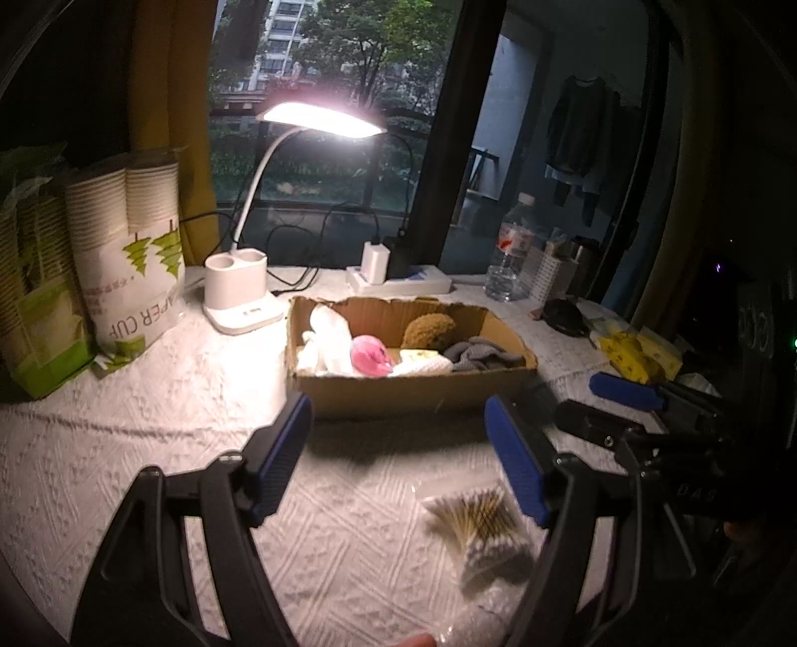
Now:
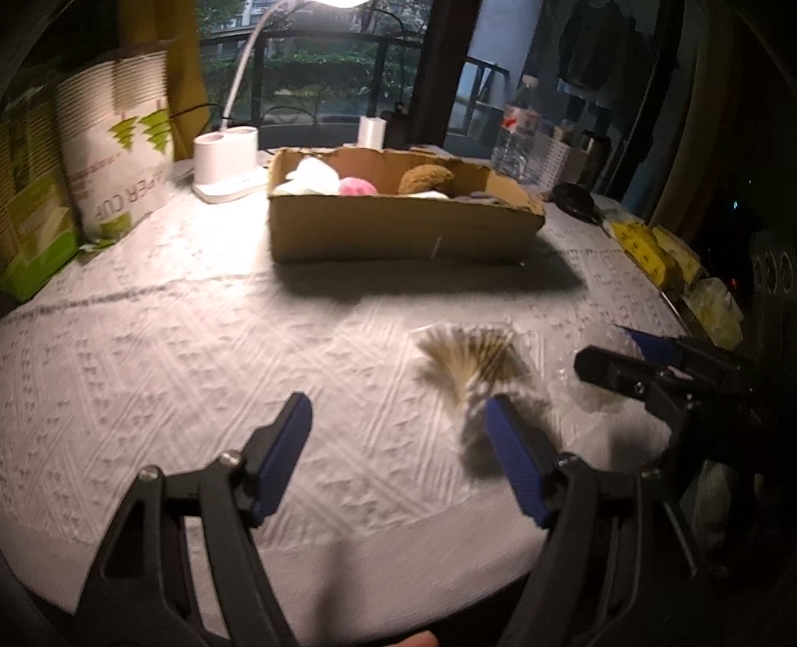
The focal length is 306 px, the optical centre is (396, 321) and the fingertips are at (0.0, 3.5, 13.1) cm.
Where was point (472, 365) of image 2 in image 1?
[471, 526]
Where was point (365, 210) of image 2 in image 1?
[380, 387]
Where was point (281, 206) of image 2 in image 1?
[304, 385]
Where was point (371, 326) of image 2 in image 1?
[385, 487]
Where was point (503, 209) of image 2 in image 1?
[499, 371]
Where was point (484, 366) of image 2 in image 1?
[480, 526]
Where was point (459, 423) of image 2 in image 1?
[460, 568]
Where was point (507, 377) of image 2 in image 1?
[498, 532]
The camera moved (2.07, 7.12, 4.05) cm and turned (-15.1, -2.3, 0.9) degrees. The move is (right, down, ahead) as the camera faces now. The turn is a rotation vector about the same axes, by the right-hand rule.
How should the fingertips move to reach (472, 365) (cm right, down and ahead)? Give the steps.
Same point in image 1: (471, 526)
Lens distortion: too large to triangulate
Depth ≈ 16.8 cm
Right of the camera ≈ 4.3 cm
Down from the camera ≈ 2.5 cm
From the fingertips = (right, down, depth) - fingertips = (4.3, 2.5, 16.8) - (0.0, 3.5, 13.1) = (4.3, -1.0, 3.7) cm
Is that point where the fingertips would close? no
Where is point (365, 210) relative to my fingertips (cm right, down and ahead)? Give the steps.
Same point in image 1: (380, 387)
Lens distortion: too large to triangulate
Depth ≈ 22.0 cm
Right of the camera ≈ -2.3 cm
Down from the camera ≈ -8.4 cm
From the fingertips = (right, down, depth) - fingertips = (-2.3, -8.4, 22.0) - (0.0, 3.5, 13.1) = (-2.3, -11.9, 8.9) cm
Is that point where the fingertips would close? no
